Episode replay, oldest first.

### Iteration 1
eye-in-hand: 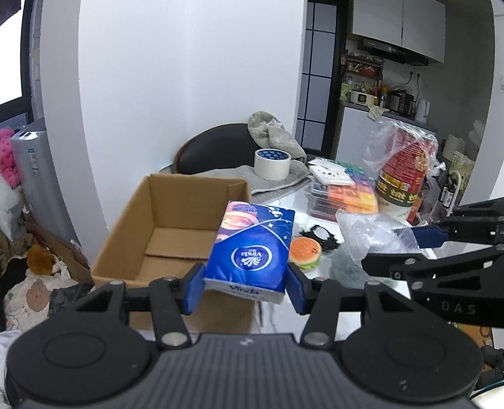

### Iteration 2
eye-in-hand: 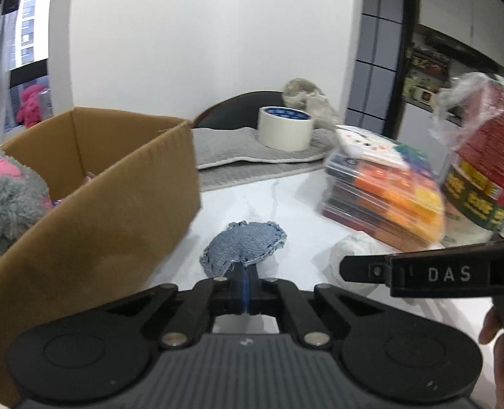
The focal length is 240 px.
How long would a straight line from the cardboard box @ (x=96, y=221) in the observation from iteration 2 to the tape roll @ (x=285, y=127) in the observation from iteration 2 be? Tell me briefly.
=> Best guess: 29.2cm.
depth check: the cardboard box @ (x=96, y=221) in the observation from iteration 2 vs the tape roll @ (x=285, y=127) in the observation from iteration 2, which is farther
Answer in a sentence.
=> The tape roll, it's more distant.
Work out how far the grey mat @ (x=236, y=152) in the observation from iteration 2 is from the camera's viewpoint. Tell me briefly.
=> 30.9cm or so.
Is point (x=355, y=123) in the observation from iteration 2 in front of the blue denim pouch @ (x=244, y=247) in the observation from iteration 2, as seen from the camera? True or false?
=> false
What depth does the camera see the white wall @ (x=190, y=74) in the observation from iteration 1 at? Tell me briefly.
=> Approximately 93.6cm.
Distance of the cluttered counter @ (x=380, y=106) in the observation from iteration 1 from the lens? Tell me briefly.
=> 202.9cm or so.
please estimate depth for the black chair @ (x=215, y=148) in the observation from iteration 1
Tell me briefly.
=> Maybe 96.2cm.
